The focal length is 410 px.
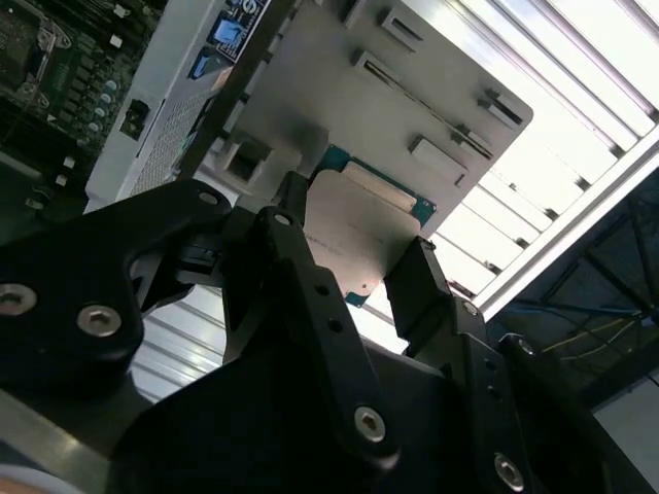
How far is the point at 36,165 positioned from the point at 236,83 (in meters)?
0.201

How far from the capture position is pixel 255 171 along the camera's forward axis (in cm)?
34.5

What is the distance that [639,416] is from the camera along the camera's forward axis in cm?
118.3

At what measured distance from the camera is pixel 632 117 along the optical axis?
0.367m

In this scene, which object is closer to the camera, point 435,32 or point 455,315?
point 455,315

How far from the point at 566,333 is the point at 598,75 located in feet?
4.643

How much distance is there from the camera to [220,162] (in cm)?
38.5

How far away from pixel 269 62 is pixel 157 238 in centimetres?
29.8

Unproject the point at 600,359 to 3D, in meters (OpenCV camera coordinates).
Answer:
(1.065, 0.449, 1.574)

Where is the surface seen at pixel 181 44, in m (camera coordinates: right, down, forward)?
(-0.067, -0.092, 0.186)

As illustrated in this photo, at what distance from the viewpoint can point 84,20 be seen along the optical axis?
313 millimetres

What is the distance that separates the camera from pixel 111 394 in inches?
2.42

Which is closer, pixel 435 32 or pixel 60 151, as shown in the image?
pixel 435 32

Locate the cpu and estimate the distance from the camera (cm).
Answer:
(355, 231), 14.4 cm

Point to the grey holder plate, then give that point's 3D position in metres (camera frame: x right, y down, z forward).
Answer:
(402, 92), at (0.064, -0.132, 0.349)

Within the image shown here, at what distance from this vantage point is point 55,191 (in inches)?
14.34

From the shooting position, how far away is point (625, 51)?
13.45 inches

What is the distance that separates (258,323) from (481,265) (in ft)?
1.288

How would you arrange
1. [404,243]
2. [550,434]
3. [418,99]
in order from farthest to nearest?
[418,99] > [404,243] > [550,434]
